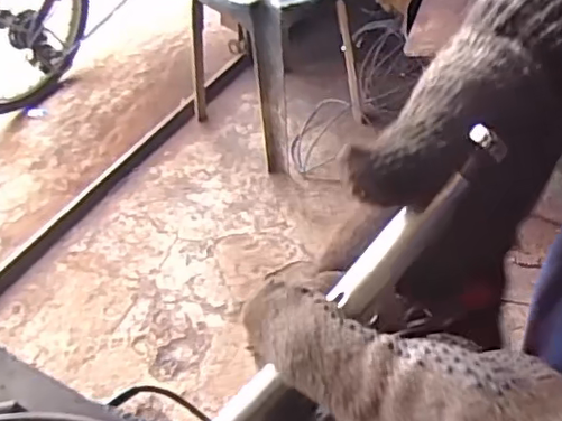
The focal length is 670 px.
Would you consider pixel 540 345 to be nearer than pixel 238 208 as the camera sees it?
Yes

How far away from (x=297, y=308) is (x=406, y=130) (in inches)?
2.84

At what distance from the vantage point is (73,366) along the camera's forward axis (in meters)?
1.372

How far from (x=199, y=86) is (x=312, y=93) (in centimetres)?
30.4

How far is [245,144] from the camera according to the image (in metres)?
1.736

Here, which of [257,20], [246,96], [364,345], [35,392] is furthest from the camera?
[246,96]

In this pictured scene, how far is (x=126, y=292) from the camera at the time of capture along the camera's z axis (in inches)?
57.75

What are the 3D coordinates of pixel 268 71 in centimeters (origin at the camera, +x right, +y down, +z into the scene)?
(-2.0, -30.2, 147.5)

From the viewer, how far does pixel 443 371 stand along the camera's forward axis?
0.210m

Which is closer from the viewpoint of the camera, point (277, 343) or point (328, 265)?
point (277, 343)

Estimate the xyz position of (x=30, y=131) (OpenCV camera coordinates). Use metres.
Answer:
(-0.609, -0.201, 1.851)

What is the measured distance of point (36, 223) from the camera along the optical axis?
1622 millimetres

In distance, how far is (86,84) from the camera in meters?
1.968

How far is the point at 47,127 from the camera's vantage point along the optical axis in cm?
184.6

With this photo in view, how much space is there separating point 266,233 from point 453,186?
130.6 cm

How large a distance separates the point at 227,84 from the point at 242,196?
1.276 feet

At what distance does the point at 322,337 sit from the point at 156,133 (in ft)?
5.019

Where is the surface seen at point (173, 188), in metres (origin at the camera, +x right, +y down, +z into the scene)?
(-0.238, -0.052, 1.641)

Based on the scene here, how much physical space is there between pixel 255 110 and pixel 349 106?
0.896ft

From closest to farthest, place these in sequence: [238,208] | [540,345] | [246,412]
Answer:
1. [246,412]
2. [540,345]
3. [238,208]

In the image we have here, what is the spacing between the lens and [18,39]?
1.750 m

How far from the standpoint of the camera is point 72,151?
5.781 ft

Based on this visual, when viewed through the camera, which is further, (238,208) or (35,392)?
(238,208)
